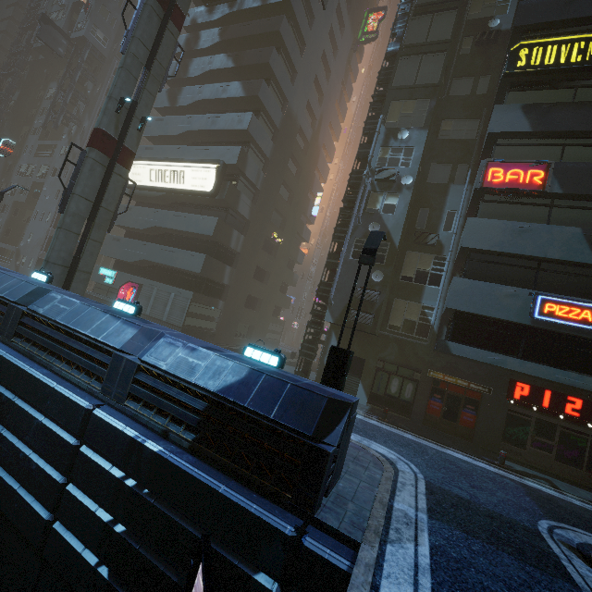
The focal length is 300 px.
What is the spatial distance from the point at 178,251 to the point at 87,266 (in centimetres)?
806

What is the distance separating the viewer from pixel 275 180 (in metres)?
28.5

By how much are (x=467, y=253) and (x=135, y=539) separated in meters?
16.2

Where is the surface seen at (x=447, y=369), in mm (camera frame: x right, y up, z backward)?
(8079, -3928, -15812)

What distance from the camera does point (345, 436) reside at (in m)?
6.62

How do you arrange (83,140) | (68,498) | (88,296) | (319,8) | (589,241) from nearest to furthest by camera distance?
(68,498), (589,241), (88,296), (319,8), (83,140)

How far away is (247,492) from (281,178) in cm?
2820

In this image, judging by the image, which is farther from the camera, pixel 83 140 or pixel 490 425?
pixel 83 140

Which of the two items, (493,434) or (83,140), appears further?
(83,140)

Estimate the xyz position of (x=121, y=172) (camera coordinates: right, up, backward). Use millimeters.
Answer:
(-9664, 6844, -16406)

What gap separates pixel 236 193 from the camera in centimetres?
2391

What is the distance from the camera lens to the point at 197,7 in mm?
29141

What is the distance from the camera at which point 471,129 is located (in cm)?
1802

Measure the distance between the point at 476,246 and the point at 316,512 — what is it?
13.1 m

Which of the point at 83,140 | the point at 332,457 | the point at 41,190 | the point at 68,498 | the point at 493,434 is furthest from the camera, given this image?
the point at 41,190

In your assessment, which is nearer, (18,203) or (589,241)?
(589,241)

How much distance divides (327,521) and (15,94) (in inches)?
2604

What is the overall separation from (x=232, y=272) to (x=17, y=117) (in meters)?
46.4

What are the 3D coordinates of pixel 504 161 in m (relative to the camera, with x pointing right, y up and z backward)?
(9.84, 6.35, -13.96)

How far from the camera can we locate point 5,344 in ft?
33.8

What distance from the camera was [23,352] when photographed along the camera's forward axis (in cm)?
981

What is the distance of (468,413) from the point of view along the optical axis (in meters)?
15.2

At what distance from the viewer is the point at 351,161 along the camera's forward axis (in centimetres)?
5716
